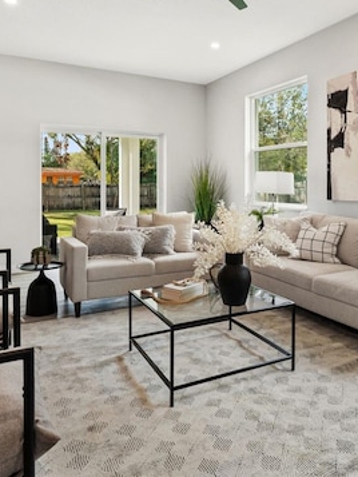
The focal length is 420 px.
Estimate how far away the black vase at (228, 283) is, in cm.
258.2
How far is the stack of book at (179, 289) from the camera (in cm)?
269.5
